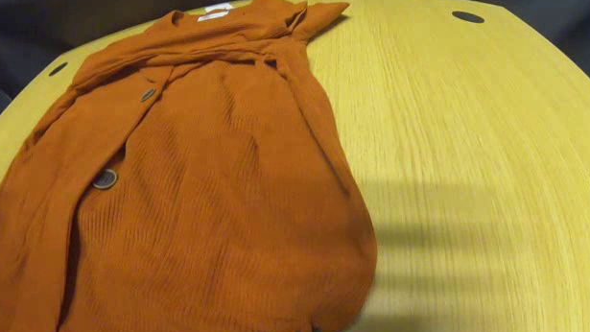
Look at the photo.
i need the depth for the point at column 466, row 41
32.6 centimetres or so.
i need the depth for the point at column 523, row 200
16.3 centimetres or so.
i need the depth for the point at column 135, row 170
21.2 centimetres or so.
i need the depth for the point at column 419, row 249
15.4 centimetres or so.
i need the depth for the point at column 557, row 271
12.3 centimetres or so.
